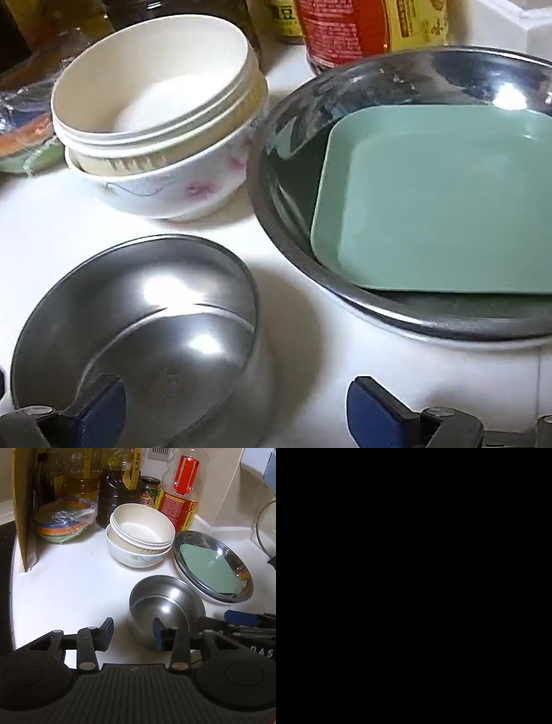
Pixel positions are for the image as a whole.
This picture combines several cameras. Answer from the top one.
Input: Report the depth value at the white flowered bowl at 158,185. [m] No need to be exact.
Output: 0.26 m
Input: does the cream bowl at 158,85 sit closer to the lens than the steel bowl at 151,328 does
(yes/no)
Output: No
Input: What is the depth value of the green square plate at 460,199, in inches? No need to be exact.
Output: 10 in
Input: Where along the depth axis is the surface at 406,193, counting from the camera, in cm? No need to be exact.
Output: 27 cm
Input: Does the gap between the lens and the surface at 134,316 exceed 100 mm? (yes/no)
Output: Yes
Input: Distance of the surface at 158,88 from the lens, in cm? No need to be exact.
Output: 35 cm
